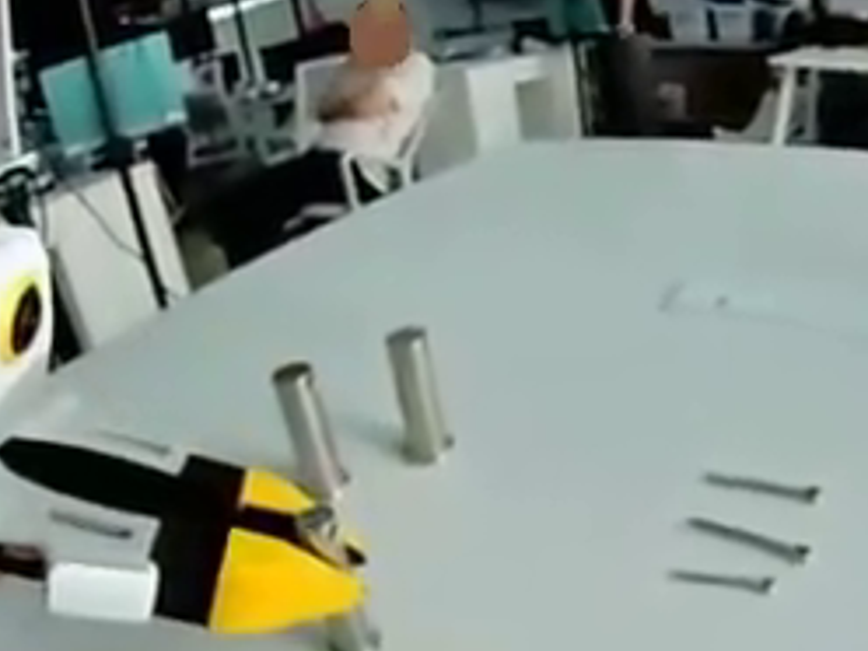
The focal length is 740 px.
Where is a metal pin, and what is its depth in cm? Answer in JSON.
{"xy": [407, 348], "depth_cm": 33.5}
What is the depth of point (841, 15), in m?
3.535
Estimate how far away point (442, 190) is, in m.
0.879
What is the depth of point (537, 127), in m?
3.770
